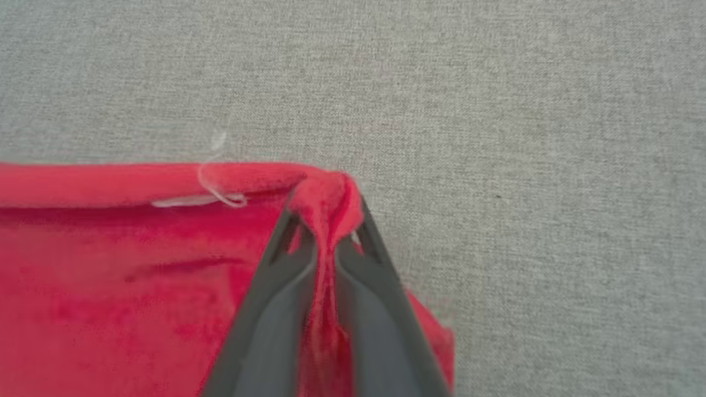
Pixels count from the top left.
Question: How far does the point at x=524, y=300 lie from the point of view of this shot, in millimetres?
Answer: 157 millimeters

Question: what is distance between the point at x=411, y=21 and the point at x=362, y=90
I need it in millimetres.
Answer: 41 millimeters

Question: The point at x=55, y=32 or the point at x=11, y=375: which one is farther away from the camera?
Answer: the point at x=55, y=32

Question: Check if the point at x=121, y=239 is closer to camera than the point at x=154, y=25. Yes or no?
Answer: yes

